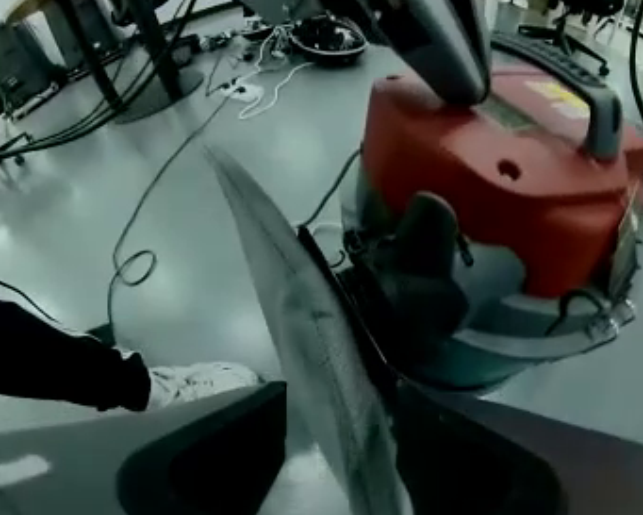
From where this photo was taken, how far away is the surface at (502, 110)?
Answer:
approx. 147 mm
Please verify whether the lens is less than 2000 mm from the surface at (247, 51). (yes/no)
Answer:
yes
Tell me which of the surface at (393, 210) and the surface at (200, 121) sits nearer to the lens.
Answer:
the surface at (393, 210)
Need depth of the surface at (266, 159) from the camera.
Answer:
approx. 843 mm
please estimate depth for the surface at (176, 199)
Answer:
approx. 807 mm
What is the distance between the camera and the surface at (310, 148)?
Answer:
approx. 849 mm
